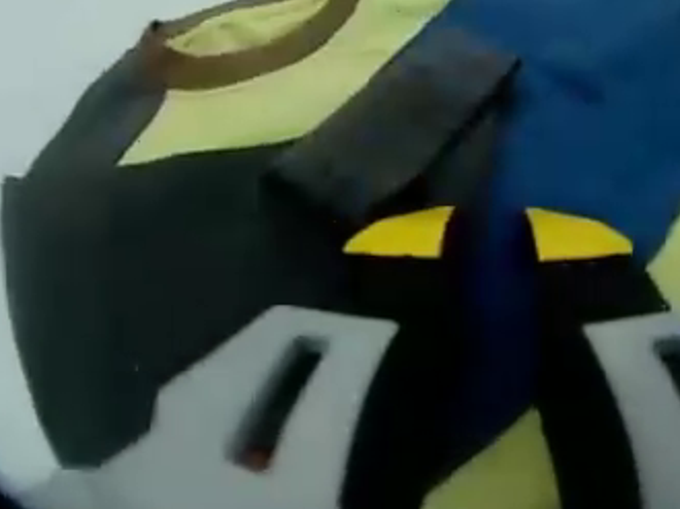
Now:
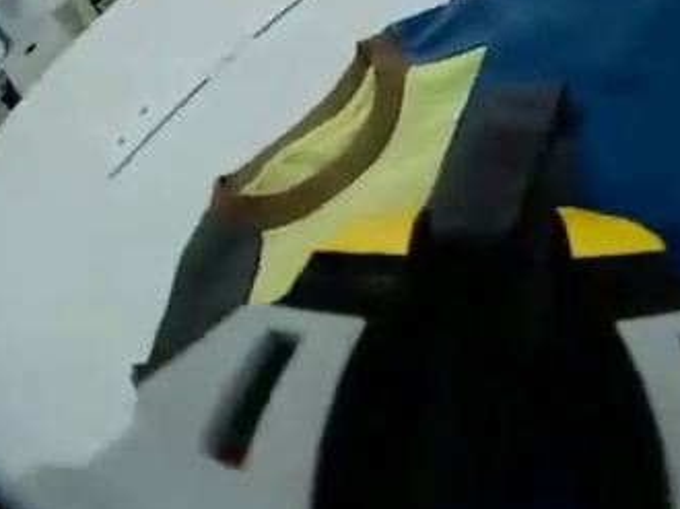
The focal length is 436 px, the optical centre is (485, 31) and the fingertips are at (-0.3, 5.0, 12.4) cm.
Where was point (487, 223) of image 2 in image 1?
[372, 176]
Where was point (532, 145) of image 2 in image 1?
[457, 112]
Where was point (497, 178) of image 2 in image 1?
[402, 125]
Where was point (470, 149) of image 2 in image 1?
[392, 88]
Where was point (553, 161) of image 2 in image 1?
[469, 139]
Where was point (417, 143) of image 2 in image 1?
[347, 58]
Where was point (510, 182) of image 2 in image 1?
[415, 143]
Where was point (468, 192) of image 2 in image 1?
[366, 136]
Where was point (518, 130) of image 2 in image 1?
[449, 90]
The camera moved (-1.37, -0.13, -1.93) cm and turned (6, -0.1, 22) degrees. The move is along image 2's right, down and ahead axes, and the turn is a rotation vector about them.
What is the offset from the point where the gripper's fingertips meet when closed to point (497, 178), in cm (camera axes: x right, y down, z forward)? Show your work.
Same point in image 1: (402, 125)
Lens distortion: small
Corrected for the turn = (402, 125) rotated by (-6, 0.1, -22) degrees = (452, 198)
Shift in x = 452 − 497 = -45 px
Pixels from centre = 452 − 485 = -33 px
Depth = (focal length × move right − pixels from centre × move ahead) / shift = (436 × (-1.37) − (-33) × (-1.93)) / (-45) = (-597.32 − 63.69) / (-45) = -661.01 / (-45) = 14.7 cm
Right of the camera = (x − centre x) × depth / focal length = (497 − 485) × 14.7 / 436 = 0.4 cm
Down from the camera = (y − centre y) × depth / focal length = (178 − 31) × 14.7 / 436 = 5.0 cm
Offset = (right, down, depth) − fingertips = (0.4, 5.0, 14.7) − (-0.3, 5.0, 12.4) = (0.7, 0.0, 2.3) cm
Between the fingers? no
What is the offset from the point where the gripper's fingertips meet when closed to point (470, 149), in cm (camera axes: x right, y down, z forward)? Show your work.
Same point in image 1: (392, 88)
Lens distortion: small
Corrected for the turn = (392, 88) rotated by (-6, 0.1, -22) degrees = (428, 166)
Shift in x = 428 − 470 = -42 px
Pixels from centre = 428 − 485 = -57 px
Depth = (focal length × move right − pixels from centre × move ahead) / shift = (436 × (-1.37) − (-57) × (-1.93)) / (-42) = (-597.32 − 110.01) / (-42) = -707.33 / (-42) = 16.8 cm
Right of the camera ≈ -0.6 cm
Down from the camera ≈ 4.7 cm
Offset = (right, down, depth) − fingertips = (-0.6, 4.7, 16.8) − (-0.3, 5.0, 12.4) = (-0.3, -0.3, 4.4) cm
Between the fingers? no
